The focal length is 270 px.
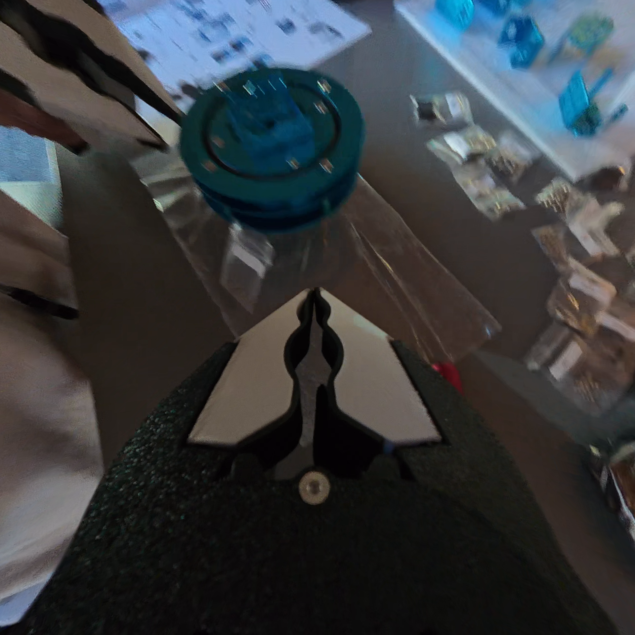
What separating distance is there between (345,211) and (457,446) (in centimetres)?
21.9

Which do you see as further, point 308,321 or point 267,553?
point 308,321

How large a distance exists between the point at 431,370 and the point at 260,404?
0.173ft

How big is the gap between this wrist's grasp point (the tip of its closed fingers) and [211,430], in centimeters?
10.0

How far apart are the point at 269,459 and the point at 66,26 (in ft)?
0.87

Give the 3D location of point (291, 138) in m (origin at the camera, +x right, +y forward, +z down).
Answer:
(-0.016, 0.161, -0.109)

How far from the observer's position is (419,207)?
242 mm

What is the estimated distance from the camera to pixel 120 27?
1.063ft

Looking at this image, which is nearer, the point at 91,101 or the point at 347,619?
the point at 347,619

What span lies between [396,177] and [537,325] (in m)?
0.17

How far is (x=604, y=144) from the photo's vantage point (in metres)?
0.26

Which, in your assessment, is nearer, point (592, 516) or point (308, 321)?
point (308, 321)

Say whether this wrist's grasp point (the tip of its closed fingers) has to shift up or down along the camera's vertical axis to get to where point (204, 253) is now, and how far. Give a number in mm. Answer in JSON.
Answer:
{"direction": "up", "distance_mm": 40}

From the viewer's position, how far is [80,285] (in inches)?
8.70

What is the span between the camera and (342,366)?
0.278ft

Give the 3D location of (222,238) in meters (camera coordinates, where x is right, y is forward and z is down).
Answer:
(-0.083, 0.233, -0.069)

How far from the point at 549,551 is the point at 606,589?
202mm

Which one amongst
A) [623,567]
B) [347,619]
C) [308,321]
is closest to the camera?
[347,619]

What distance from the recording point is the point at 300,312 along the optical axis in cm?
11.4

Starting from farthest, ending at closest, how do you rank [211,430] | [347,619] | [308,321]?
[308,321]
[211,430]
[347,619]

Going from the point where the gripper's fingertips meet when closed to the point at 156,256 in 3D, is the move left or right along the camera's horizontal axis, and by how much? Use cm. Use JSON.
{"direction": "left", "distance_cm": 13.7}

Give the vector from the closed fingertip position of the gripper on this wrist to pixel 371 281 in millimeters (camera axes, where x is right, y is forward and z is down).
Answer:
(45, 67, -14)

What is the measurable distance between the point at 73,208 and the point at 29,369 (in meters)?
0.15

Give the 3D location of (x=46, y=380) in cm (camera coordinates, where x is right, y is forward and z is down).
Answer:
(-20.1, 19.8, 4.7)

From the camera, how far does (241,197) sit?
6.11 inches

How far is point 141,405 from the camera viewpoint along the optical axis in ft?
0.62

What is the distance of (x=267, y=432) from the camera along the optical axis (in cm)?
6.6
